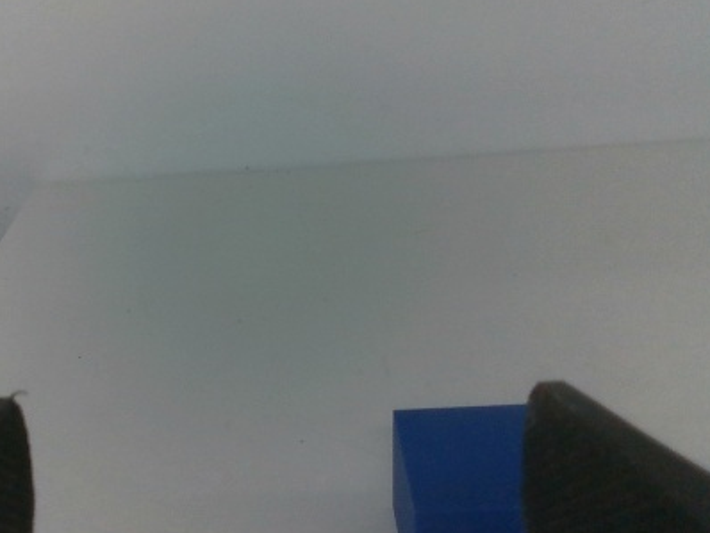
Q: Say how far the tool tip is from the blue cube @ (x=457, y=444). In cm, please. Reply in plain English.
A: From the fingertips, the distance to the blue cube @ (x=457, y=444) comes to 18.7 centimetres.
